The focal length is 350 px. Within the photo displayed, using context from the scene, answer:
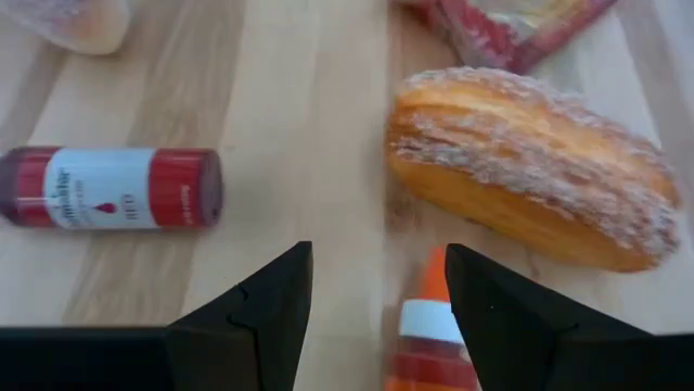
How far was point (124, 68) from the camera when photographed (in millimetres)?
197

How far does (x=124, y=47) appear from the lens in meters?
0.203

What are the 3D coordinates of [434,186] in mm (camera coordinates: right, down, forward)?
(39, -5, 159)

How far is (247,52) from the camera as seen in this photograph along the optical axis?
0.211 meters

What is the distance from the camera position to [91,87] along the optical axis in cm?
19.0

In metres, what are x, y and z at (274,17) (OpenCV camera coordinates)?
(-0.046, -0.115, 0.225)

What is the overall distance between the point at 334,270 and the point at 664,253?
0.137 metres

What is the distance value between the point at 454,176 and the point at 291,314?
95mm

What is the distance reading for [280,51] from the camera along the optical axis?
0.214 meters

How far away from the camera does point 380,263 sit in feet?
0.555

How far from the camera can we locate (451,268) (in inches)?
3.96

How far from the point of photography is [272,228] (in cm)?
17.0

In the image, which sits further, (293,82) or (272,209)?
(293,82)

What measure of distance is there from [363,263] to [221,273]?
0.065 m

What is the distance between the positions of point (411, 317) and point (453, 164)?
63 millimetres

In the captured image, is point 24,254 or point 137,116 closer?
point 24,254

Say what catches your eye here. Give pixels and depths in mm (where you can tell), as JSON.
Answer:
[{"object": "white label", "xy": [108, 187], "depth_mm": 136}, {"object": "white band", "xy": [435, 337]}, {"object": "long golden sugar-dusted pastry", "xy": [532, 163], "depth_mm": 135}, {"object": "red crinkled food packet", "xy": [521, 26], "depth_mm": 222}]
